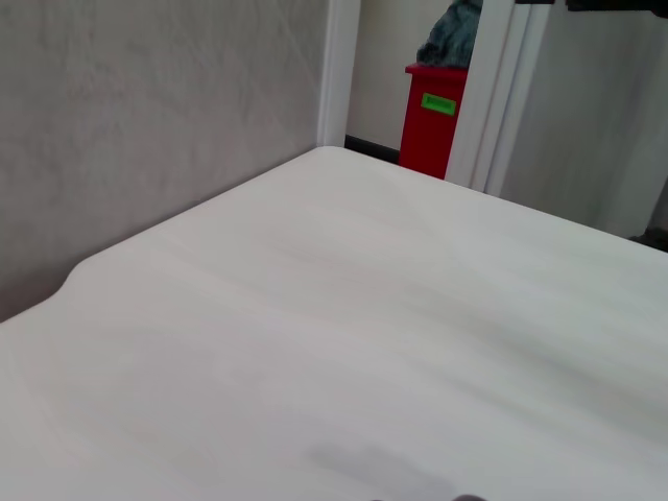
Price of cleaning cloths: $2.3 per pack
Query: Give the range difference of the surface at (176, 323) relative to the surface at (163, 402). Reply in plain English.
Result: 7.0 centimetres more distance.
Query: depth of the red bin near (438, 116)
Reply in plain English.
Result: Estimated at 176.3 centimetres.
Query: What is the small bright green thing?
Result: A label or sticker
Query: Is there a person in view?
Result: No, nobody is in view.
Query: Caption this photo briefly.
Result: An empty white surface beside a grey wall
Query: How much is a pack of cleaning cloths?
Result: $2.3
